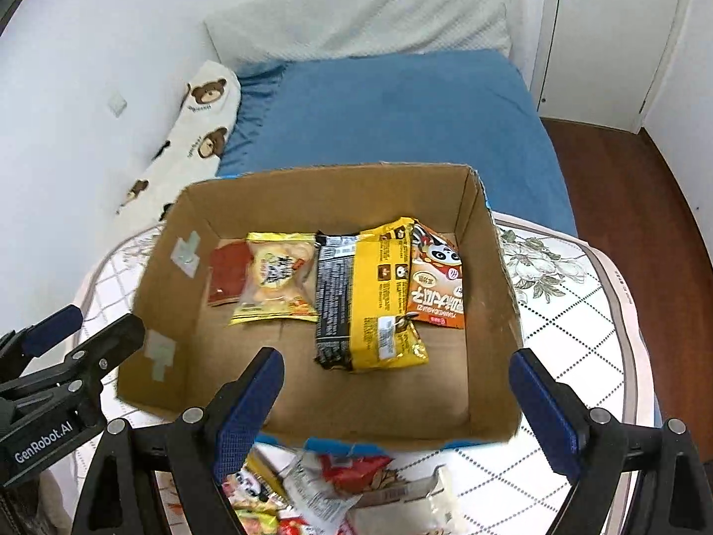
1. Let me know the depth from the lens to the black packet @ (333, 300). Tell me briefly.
Around 11.4 inches.
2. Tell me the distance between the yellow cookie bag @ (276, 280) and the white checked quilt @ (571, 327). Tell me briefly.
approx 12.7 inches
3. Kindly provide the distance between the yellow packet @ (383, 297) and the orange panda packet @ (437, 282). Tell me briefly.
~2.1 inches
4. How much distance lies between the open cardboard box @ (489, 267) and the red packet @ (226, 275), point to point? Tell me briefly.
About 11.3 inches.
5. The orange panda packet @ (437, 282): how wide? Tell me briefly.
I'd estimate 2.0 inches.
